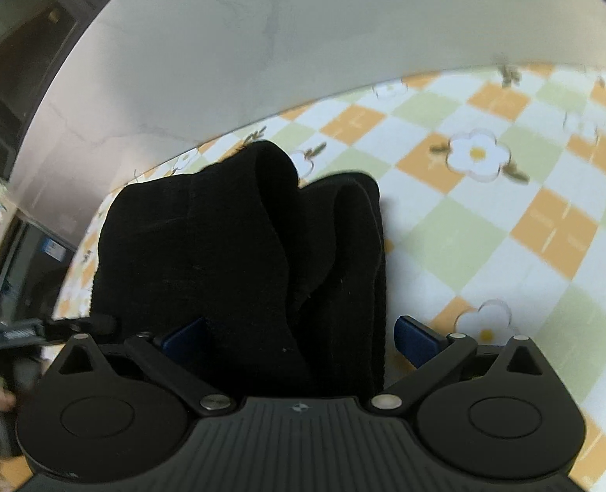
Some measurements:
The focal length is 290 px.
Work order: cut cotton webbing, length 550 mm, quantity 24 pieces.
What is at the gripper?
A piece of folded black fabric is at the gripper, between or just beyond its fingers.
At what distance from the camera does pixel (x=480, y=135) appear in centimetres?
19 centimeters
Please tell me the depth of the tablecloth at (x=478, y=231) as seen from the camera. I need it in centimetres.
16 centimeters
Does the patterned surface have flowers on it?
Yes, there are white flowers with yellow centers on it.
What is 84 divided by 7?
84 divided by 7 is 12.
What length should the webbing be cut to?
The webbing should be cut to 550 mm.
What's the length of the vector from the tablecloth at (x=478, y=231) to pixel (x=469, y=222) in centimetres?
1 centimeter
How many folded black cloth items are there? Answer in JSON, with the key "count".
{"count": 1}
